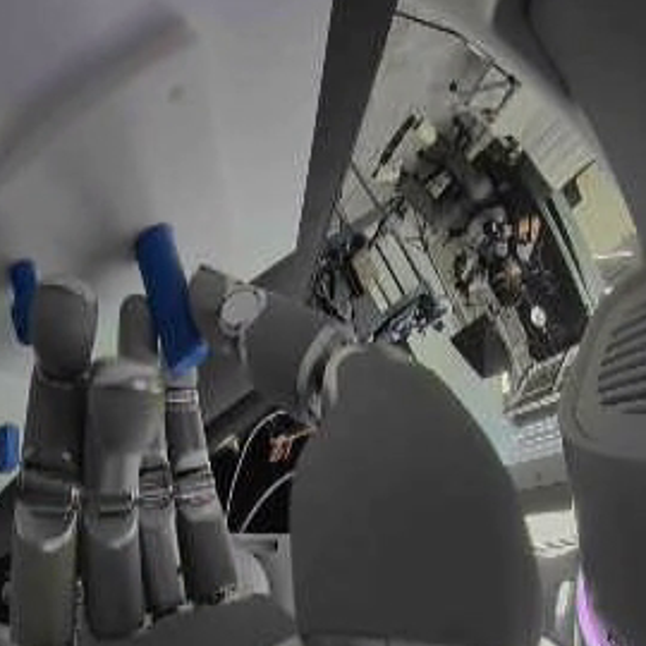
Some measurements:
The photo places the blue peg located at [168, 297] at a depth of 98 millimeters.
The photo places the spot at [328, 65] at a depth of 121 millimeters.
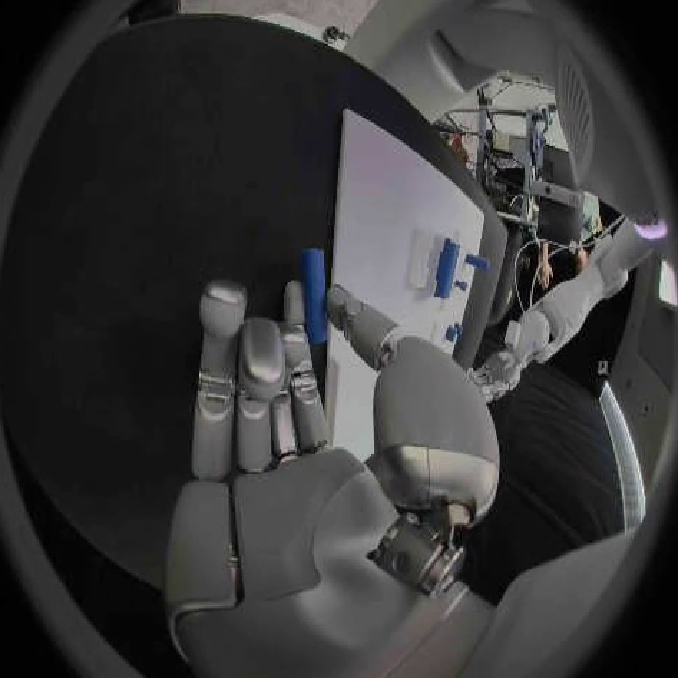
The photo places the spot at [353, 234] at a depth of 149 millimeters.
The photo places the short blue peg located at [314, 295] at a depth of 134 millimeters.
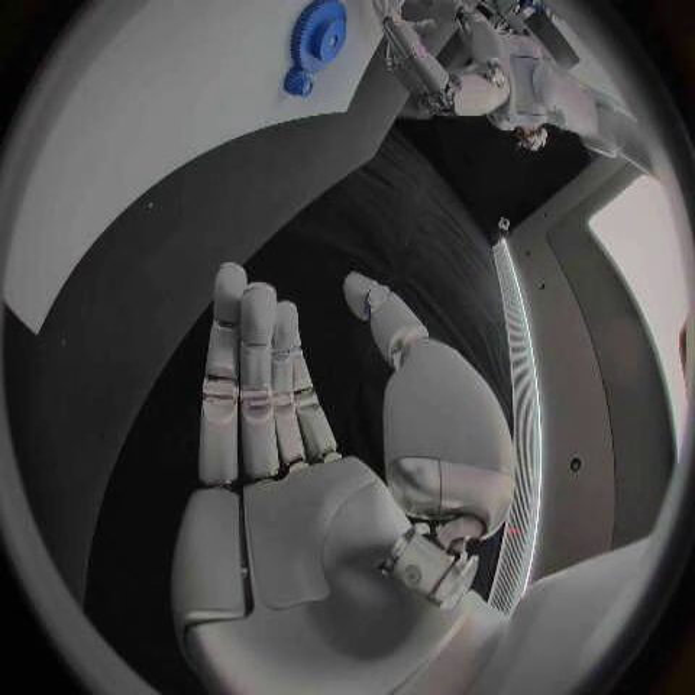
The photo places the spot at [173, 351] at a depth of 191 millimeters.
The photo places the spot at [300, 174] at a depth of 252 millimeters.
